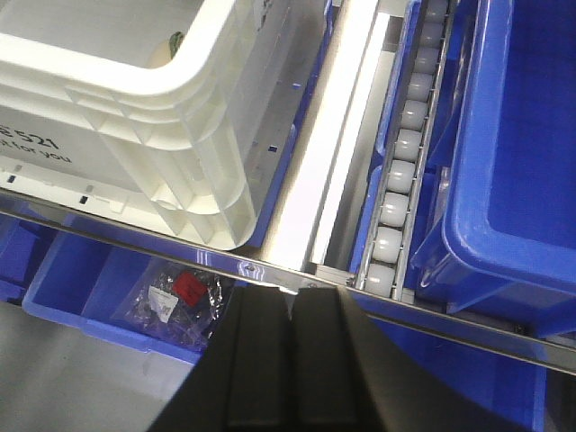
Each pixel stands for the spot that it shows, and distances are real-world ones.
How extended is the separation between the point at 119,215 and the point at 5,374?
32.10 inches

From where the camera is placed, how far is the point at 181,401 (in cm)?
7.2

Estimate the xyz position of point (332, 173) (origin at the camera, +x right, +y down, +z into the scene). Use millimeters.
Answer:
(40, -26, 400)

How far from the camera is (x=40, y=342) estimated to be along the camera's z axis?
92.6cm

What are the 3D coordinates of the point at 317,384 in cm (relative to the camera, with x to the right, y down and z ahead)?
(0.5, 3.2, 7.8)

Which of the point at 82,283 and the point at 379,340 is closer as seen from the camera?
the point at 379,340

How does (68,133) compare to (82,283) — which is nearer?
(68,133)

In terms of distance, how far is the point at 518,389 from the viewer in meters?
0.685

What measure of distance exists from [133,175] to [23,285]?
78.1 cm

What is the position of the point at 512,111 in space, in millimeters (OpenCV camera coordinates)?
(211, -86, 423)

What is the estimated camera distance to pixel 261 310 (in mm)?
99

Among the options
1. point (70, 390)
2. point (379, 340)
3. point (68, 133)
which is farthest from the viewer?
point (70, 390)

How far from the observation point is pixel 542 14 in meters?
0.467

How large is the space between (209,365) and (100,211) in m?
0.335

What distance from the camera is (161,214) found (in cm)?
32.5

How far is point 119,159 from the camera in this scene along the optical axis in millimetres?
259

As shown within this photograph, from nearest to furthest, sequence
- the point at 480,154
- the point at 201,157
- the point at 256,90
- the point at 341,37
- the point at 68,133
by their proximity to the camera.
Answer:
the point at 480,154 → the point at 201,157 → the point at 68,133 → the point at 256,90 → the point at 341,37

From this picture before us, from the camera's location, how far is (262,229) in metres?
0.372

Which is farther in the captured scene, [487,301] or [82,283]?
[82,283]

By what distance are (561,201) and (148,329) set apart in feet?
2.286

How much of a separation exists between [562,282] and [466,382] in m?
0.682

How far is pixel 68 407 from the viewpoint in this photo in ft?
2.961

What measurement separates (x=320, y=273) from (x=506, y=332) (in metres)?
0.144
